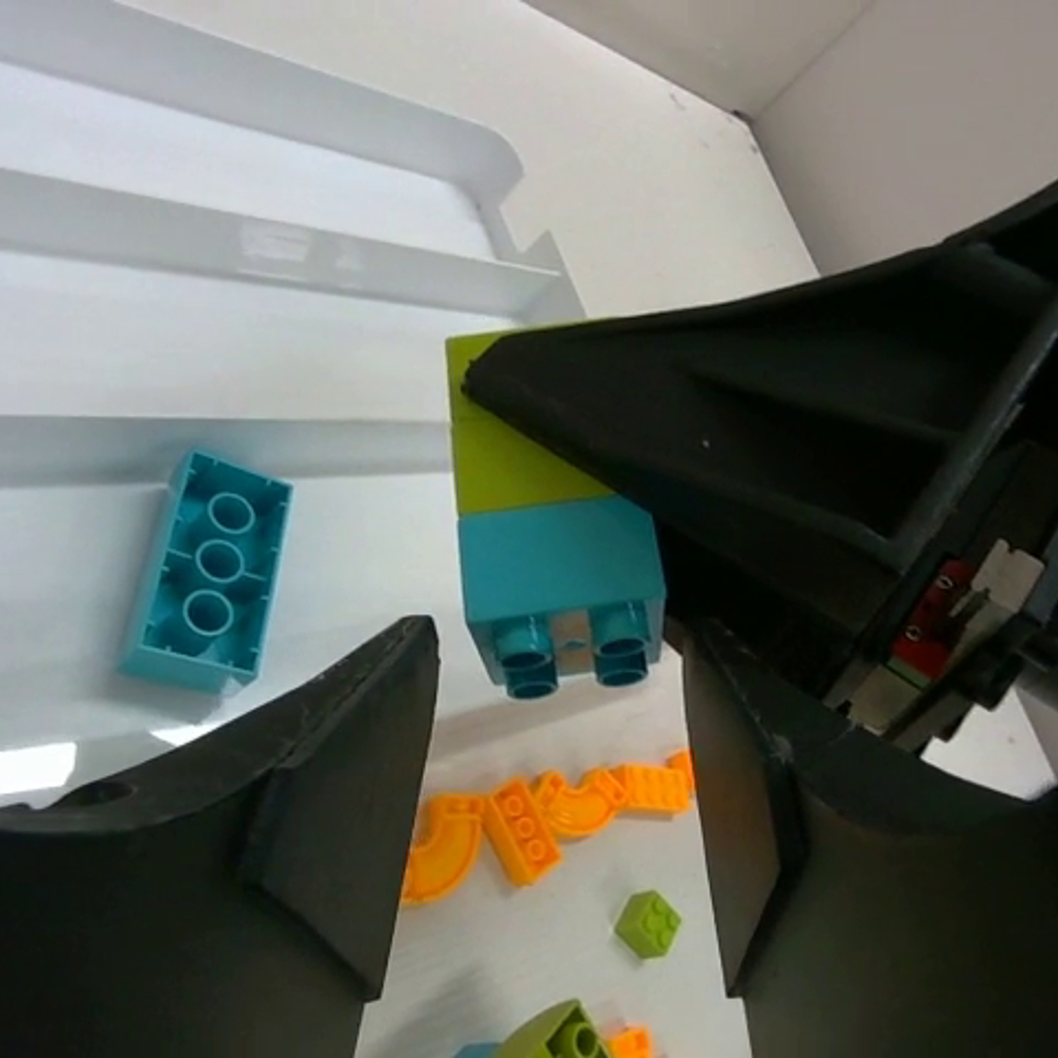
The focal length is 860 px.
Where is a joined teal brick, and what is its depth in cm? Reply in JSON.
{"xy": [560, 585], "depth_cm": 13.7}
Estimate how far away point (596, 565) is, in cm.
13.8
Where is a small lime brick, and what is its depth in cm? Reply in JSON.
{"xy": [649, 922], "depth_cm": 30.0}
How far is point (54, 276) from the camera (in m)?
0.267
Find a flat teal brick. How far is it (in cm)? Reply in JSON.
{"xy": [208, 567], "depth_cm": 24.6}
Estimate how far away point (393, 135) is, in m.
0.384
